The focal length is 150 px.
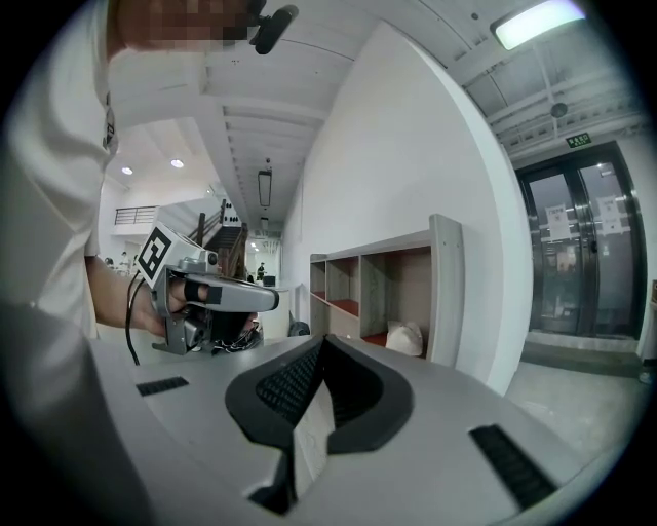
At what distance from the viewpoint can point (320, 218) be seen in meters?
1.327

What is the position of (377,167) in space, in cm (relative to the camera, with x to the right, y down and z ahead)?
(21.0, -39.8, 61.3)

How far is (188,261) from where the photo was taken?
0.151 meters

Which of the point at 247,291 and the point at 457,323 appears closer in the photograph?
the point at 247,291

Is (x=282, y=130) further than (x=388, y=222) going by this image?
Yes

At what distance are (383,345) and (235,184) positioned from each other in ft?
10.785

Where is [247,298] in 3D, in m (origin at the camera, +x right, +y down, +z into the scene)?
(-0.088, 0.043, 0.153)

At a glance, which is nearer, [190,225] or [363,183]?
[363,183]

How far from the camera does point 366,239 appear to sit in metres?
0.691

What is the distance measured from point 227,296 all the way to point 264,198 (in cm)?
305.5

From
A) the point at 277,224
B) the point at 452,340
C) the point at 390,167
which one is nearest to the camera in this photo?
the point at 452,340

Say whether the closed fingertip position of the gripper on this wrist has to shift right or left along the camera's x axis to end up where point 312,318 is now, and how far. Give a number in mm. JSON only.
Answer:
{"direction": "left", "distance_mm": 111}

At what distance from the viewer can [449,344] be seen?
0.264 meters

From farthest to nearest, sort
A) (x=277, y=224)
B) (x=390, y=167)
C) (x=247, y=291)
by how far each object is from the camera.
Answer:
(x=277, y=224)
(x=390, y=167)
(x=247, y=291)

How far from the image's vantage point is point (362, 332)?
47.6 centimetres

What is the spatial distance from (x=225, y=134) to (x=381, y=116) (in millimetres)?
1946

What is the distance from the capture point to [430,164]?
0.374 meters

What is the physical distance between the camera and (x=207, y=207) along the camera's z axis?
14.371 feet

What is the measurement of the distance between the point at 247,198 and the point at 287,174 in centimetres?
141.7

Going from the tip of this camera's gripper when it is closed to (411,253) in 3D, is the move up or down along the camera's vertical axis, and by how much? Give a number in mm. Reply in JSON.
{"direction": "up", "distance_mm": 68}

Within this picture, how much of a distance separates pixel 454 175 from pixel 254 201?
4018 mm

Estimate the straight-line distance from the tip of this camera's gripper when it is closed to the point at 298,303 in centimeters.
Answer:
205.5

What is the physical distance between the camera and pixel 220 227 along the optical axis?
5235 mm

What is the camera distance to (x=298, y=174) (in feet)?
8.356

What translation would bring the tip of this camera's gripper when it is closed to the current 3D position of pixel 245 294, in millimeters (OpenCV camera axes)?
(-83, -15, 46)

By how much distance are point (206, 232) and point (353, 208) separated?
5393 mm

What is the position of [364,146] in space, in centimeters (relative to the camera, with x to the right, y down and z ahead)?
(18.4, -58.3, 69.9)
